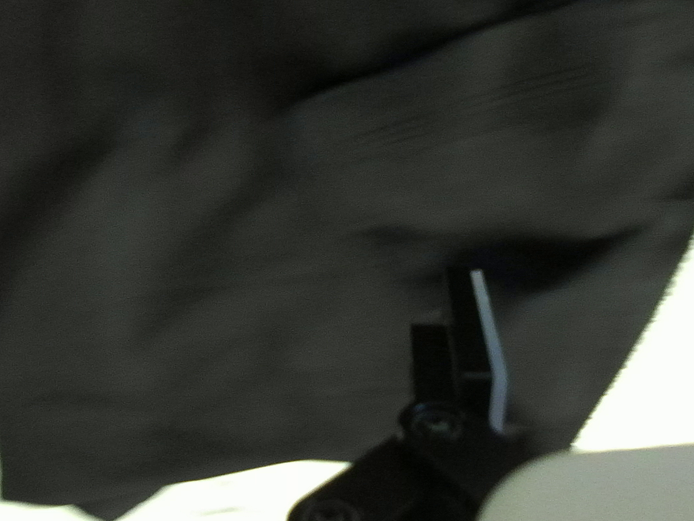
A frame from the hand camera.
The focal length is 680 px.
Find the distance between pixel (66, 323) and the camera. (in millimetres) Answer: 249
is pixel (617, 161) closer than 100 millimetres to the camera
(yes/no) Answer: No
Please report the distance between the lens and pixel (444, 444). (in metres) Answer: 0.096
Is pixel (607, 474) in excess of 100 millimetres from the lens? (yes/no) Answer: No
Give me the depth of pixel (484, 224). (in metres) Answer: 0.247
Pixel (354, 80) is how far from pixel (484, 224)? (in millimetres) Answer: 69
